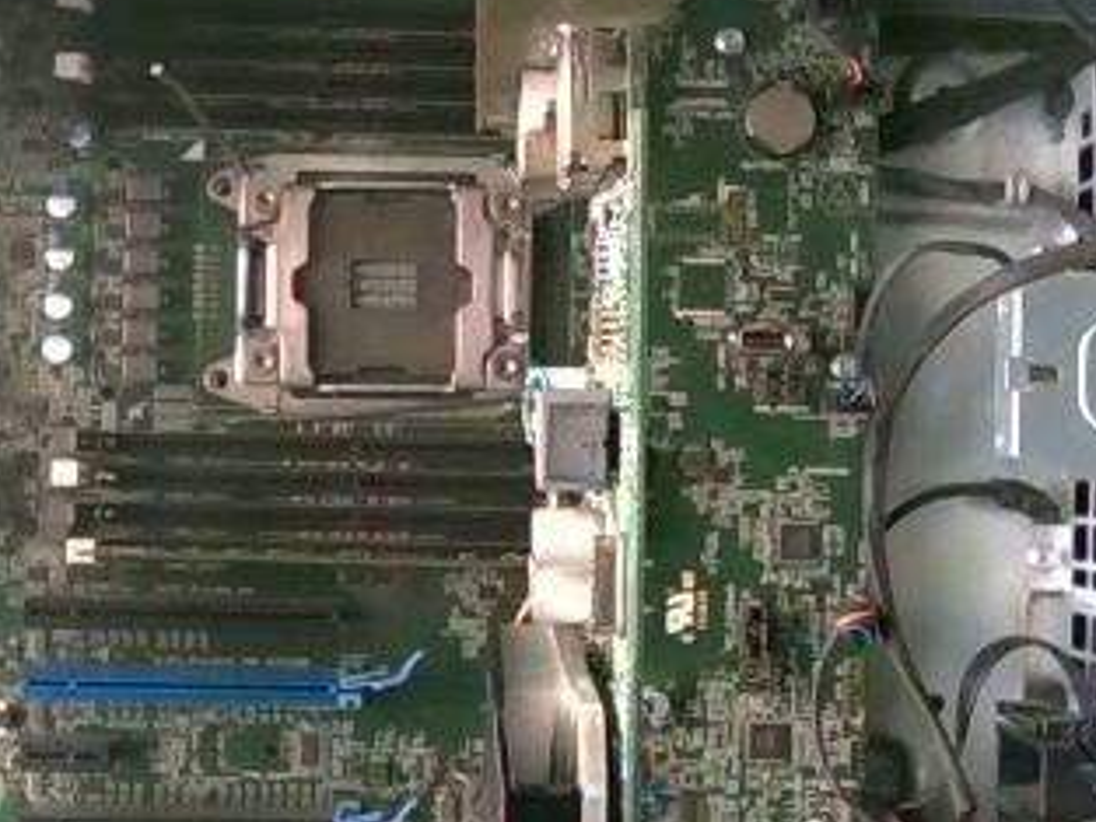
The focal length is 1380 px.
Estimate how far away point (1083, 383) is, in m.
0.323
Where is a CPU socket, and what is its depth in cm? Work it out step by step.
Position in the image: (379, 264)
Edge pixels: (239, 285), (526, 285)
Apparent size = 526 − 239 = 287 px
True size ≈ 8.2 cm
Depth = focal length × true size ÷ apparent size = 1380 × 8.2 ÷ 287 = 39.4 cm
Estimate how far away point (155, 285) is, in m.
0.397
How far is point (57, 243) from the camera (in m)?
0.397
